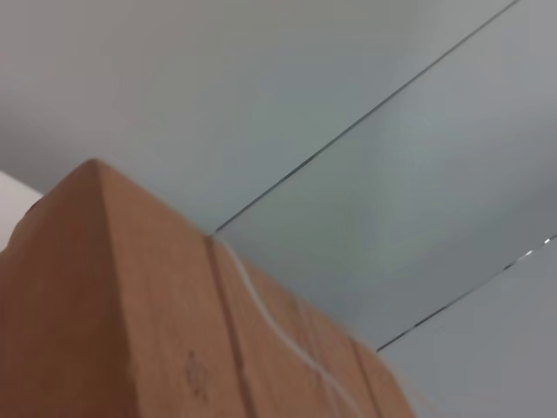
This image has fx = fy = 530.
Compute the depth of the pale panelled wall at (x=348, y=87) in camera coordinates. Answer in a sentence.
The pale panelled wall at (x=348, y=87) sits about 0.610 m away.

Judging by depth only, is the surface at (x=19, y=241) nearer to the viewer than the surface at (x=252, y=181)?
yes

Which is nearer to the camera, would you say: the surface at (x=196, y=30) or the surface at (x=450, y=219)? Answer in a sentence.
The surface at (x=196, y=30) is closer to the camera.

